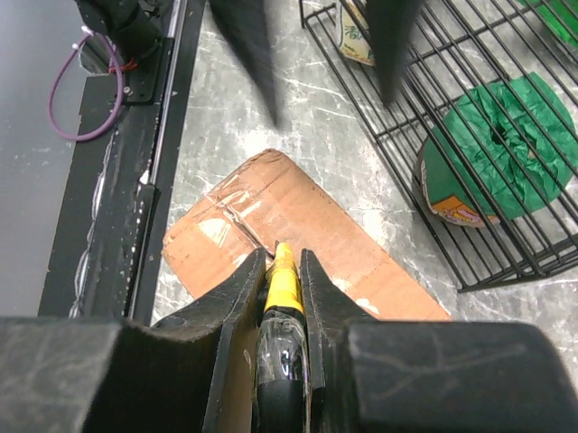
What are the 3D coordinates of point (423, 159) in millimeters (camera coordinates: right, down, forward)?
(143, -62, 399)

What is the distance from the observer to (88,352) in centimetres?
3.2

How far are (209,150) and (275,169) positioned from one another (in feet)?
0.94

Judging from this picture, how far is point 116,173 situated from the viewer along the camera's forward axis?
49.0cm

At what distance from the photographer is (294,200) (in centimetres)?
22.0

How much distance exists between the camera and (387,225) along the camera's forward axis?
1.413ft

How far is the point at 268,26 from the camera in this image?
15.8 cm

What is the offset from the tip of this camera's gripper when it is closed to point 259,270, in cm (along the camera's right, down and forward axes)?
(-0.7, 0.0, -3.1)

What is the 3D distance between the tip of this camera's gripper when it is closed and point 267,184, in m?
0.08

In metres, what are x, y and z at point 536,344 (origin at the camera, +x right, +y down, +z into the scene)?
(0.022, 0.012, 0.032)

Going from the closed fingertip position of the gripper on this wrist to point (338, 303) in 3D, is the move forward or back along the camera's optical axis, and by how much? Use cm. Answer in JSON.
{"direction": "back", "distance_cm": 6.1}

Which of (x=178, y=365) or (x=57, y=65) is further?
(x=57, y=65)

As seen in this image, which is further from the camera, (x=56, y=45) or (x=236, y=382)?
(x=56, y=45)

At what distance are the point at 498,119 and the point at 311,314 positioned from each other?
31.5 cm

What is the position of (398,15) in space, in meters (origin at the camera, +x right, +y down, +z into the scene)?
(0.051, -0.099, 0.175)

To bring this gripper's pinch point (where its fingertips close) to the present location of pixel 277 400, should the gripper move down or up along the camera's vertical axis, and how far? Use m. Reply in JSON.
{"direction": "down", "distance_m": 0.019}

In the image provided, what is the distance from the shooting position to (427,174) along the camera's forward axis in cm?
38.4

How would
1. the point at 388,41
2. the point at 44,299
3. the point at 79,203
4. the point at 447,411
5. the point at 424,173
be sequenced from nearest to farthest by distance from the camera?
the point at 447,411 < the point at 388,41 < the point at 424,173 < the point at 44,299 < the point at 79,203

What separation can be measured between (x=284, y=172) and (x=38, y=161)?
1.530 feet

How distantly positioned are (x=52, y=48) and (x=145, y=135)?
0.24m

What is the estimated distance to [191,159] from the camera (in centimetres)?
48.5

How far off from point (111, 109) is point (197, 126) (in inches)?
5.30

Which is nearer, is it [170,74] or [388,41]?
[388,41]

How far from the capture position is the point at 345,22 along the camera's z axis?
16.73 inches

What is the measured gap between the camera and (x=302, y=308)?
93mm

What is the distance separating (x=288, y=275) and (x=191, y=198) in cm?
38.0

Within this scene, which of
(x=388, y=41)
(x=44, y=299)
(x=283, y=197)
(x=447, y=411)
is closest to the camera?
(x=447, y=411)
